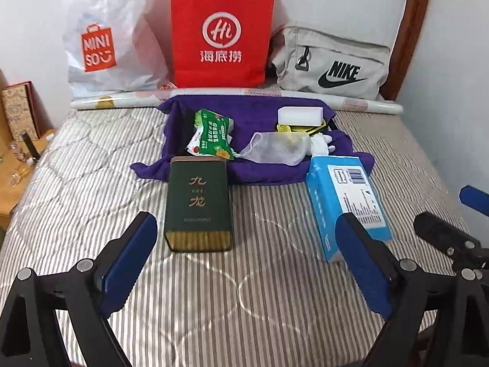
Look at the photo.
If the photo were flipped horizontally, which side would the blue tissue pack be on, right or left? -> Left
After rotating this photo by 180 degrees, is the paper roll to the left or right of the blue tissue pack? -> Right
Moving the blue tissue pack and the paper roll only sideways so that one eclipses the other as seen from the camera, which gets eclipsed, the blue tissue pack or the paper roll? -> The paper roll
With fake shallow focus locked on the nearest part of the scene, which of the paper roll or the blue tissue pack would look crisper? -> The blue tissue pack
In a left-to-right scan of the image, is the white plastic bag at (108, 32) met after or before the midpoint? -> Before
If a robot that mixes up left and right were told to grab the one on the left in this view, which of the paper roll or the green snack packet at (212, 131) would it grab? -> The green snack packet
